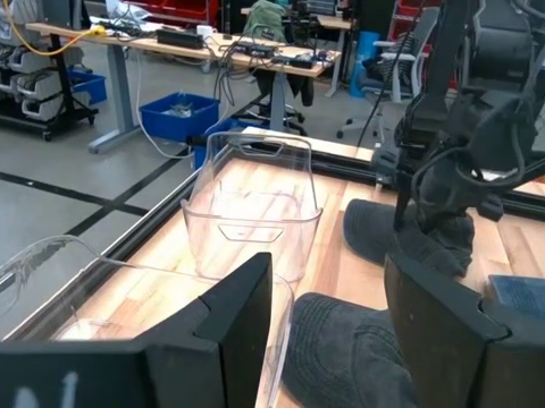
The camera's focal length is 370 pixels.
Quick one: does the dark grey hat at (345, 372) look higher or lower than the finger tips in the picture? Lower.
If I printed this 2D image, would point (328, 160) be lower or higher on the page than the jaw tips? Higher.
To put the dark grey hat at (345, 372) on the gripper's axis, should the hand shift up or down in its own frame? Down.
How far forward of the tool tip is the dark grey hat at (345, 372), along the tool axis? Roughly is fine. 7 inches.
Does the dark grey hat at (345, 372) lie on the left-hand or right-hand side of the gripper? Right.
